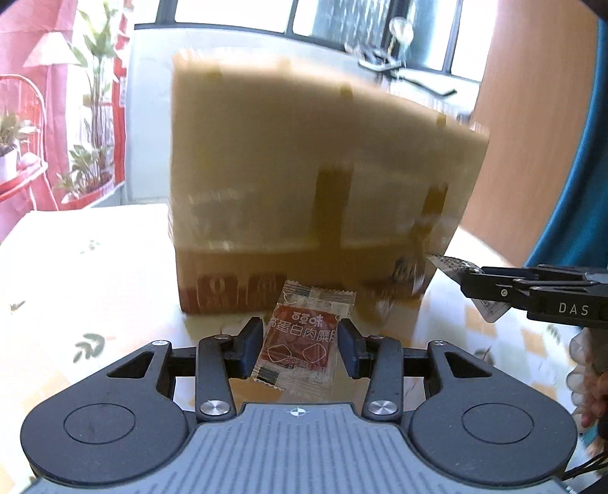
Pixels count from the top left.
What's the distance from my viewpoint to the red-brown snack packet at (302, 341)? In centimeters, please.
15.5

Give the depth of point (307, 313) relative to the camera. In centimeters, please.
16.8

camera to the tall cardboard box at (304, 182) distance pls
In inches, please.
7.8

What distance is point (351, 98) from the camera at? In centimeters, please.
16.7

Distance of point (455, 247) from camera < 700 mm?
Yes

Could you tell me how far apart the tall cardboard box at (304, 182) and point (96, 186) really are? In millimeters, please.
1094

